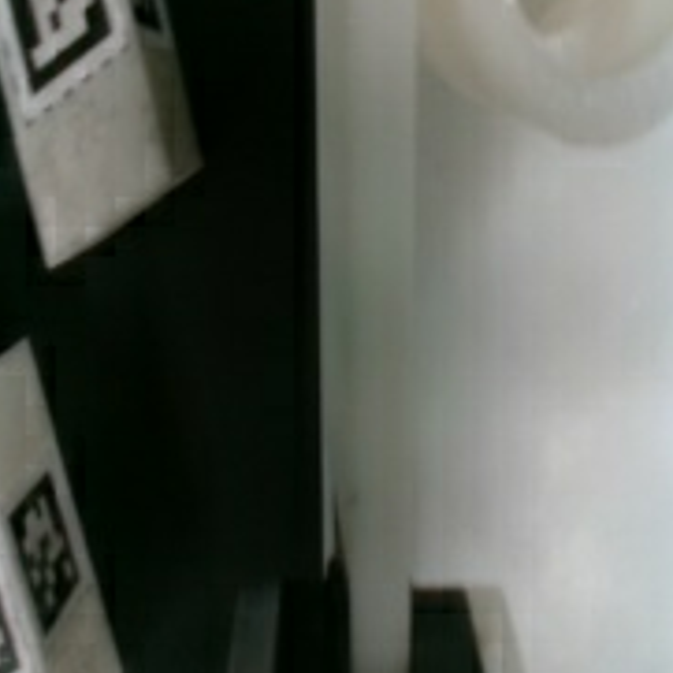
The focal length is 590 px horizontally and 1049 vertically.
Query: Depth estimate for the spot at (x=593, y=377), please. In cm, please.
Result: 13.8 cm
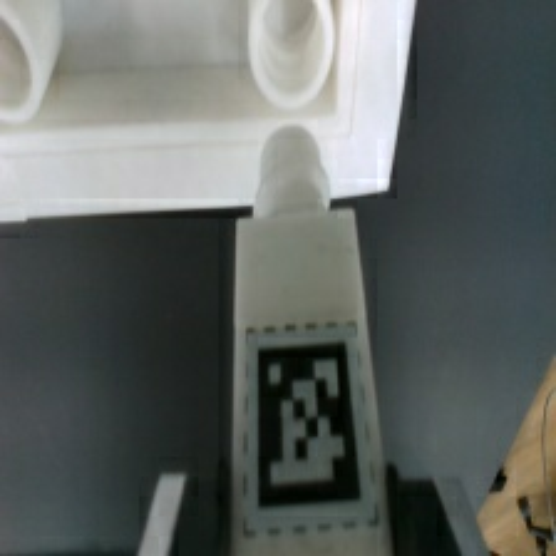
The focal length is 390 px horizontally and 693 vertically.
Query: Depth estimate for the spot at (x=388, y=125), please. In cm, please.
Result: 17.1 cm
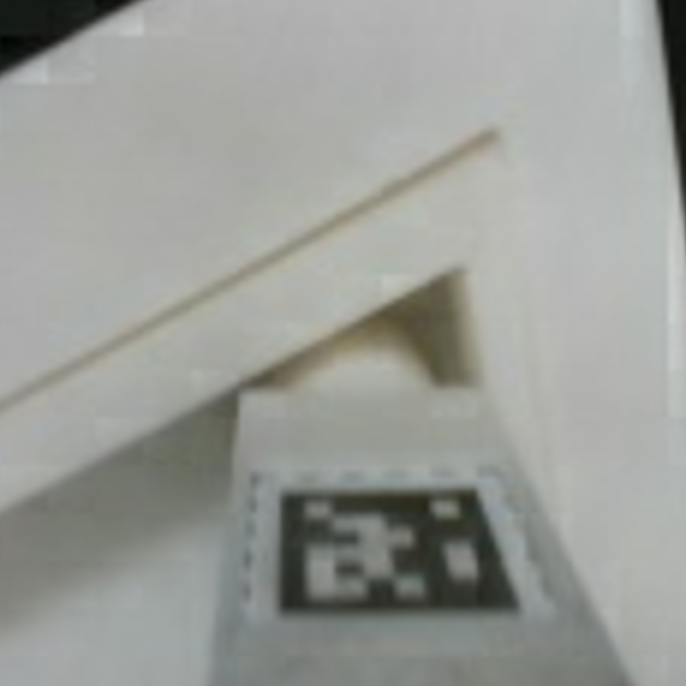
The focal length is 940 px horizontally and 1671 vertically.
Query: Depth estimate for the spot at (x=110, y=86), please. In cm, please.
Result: 11.2 cm
